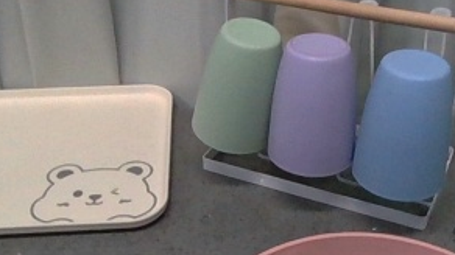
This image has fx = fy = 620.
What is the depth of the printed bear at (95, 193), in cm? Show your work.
Real size ~ 10.5 cm
Edge pixels: (42, 196), (151, 191)
Apparent size = sqrt((151 - 42)**2 + (196 - 191)**2) = 109 px
Distance from the camera = focal length * real size / apparent size = 620 * 10.5 / 109 = 59.7 cm
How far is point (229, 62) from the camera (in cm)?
53.3
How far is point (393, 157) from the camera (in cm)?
49.3
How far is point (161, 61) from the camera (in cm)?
75.0
